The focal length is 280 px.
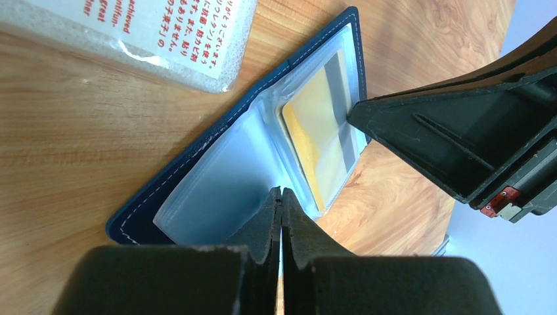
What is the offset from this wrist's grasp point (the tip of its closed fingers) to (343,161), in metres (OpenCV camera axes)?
(0.041, -0.017, 0.036)

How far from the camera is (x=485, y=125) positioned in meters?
0.145

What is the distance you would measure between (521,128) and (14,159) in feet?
0.656

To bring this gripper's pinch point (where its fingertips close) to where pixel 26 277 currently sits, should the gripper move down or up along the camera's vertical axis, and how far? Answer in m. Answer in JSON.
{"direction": "down", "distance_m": 0.018}

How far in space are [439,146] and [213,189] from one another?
4.86 inches

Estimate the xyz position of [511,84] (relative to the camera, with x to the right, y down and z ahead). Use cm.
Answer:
(10.4, -3.5, 12.8)

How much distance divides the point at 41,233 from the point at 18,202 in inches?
0.47

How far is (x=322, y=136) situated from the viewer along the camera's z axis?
0.521 feet

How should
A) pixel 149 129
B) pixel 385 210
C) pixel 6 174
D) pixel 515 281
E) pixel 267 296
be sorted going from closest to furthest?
pixel 267 296
pixel 6 174
pixel 149 129
pixel 385 210
pixel 515 281

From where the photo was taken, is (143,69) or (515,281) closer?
(143,69)

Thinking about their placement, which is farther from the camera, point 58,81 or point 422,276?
point 58,81

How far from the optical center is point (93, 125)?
8.7 centimetres

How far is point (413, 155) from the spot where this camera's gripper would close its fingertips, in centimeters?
8.1

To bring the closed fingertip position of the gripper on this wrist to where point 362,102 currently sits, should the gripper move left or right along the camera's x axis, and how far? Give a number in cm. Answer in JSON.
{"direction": "right", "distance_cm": 4.8}

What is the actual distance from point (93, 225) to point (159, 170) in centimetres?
2.8

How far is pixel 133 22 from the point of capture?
6.2 cm

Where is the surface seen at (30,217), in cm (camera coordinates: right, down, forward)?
(-7.3, 1.7, 8.1)

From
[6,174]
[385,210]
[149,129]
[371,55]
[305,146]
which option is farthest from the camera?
[385,210]

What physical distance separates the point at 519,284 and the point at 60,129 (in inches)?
32.19

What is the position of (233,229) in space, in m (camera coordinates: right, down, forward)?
(-0.023, 0.032, 0.130)

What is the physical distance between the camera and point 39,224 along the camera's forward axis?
83 millimetres

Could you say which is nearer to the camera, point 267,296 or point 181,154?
point 267,296

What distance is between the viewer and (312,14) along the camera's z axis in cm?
14.5

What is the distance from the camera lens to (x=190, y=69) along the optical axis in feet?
0.245

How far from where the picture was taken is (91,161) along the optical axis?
0.089m

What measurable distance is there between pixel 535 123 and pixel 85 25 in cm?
17.6

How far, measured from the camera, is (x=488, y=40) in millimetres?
458
